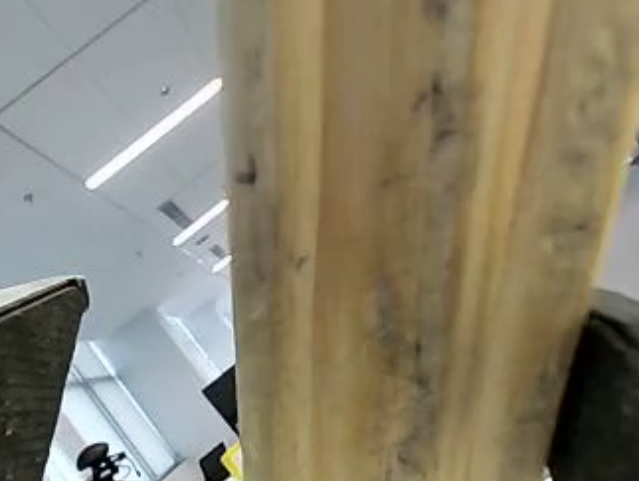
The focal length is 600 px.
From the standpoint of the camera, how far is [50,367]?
85 millimetres

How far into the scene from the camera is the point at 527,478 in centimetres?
7.9

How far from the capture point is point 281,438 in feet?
0.26

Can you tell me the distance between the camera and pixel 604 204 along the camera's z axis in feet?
0.22

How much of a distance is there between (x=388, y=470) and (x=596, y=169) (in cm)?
4.4

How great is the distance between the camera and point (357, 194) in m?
0.07

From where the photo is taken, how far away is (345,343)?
71 mm

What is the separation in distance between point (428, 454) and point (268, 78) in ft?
0.16

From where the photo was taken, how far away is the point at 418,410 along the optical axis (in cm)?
7.3

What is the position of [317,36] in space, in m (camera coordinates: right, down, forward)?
(0.000, -0.021, 0.061)

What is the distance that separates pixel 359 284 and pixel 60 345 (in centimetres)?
4.9

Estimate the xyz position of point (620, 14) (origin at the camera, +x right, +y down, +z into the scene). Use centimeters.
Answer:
(2.9, -2.2, 6.1)

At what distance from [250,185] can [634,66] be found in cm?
4.2

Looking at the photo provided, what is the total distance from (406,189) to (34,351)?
0.176 ft

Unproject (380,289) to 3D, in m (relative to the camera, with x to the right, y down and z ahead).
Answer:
(0.007, 0.006, 0.068)

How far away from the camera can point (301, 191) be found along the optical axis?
6.6 cm

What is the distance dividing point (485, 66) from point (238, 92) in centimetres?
2.6

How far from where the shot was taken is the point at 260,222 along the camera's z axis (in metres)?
0.07
